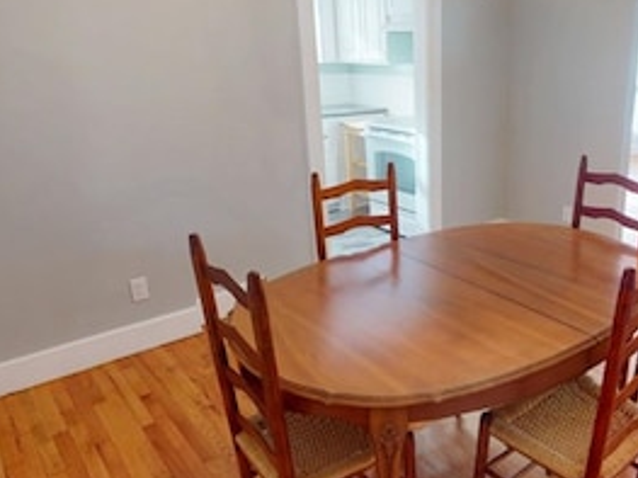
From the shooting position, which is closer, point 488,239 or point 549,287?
point 549,287

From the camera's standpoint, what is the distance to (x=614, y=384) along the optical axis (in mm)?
1182

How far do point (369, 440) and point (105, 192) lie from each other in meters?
1.90

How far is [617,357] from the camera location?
114cm

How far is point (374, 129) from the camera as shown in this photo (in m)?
4.48

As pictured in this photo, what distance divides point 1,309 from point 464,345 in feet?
7.23

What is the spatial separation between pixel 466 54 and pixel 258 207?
177 cm

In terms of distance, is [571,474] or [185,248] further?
[185,248]

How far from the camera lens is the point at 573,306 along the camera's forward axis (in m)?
1.54

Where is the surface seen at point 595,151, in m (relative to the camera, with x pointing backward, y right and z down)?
(-3.40, 1.83, -0.57)

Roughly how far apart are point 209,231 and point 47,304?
77 cm

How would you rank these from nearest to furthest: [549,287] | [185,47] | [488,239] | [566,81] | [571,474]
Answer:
[571,474]
[549,287]
[488,239]
[185,47]
[566,81]

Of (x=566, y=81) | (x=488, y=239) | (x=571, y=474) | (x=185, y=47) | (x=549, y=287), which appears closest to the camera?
(x=571, y=474)

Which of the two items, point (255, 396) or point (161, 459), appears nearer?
point (255, 396)

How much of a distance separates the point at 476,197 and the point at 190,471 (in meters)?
2.73

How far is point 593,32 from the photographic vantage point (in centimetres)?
324

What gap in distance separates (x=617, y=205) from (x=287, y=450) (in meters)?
3.12

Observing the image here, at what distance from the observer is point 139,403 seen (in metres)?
2.71

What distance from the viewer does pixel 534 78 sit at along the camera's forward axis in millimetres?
3714

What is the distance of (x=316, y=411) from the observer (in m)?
1.34

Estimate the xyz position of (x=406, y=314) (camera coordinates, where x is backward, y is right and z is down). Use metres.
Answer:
(-1.61, 0.27, 0.22)

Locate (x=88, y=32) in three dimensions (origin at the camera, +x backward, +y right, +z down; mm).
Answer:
(-2685, -922, -883)

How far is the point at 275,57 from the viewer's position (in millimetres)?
3050
